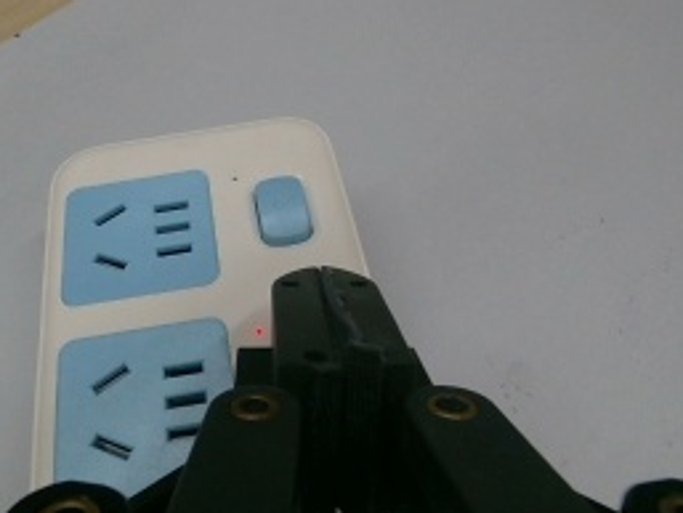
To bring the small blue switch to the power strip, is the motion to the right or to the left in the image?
left
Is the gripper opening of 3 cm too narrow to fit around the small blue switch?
nope
